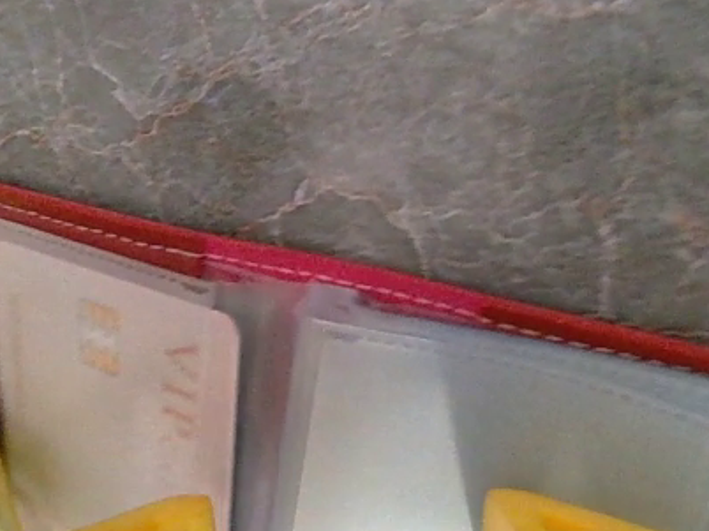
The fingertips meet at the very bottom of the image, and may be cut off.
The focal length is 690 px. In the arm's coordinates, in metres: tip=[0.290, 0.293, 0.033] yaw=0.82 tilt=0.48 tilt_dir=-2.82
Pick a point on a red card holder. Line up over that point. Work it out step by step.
Red card holder: at (90, 219)
Where the gripper would land: (377, 480)
Error right in the image ~ -0.053 m
Error up in the image ~ 0.036 m
Image right, in the arm's axes = (cos(yaw), sin(yaw)) = (cos(0.82), sin(0.82)) = (0.682, 0.731)
Image up, in the arm's axes = (-sin(yaw), cos(yaw)) = (-0.731, 0.682)
Move = error right * image right + error up * image up = -0.053 * (0.682, 0.731) + 0.036 * (-0.731, 0.682) = (-0.062, -0.014) m
Target = tip + move = (0.290, 0.293) + (-0.062, -0.014) = (0.228, 0.279) m
Length of the move = sqrt((-0.062)**2 + (-0.014)**2) = 0.064 m
Lined up to begin with (within 0.02 m)? 0.064 >= 0.02, so no
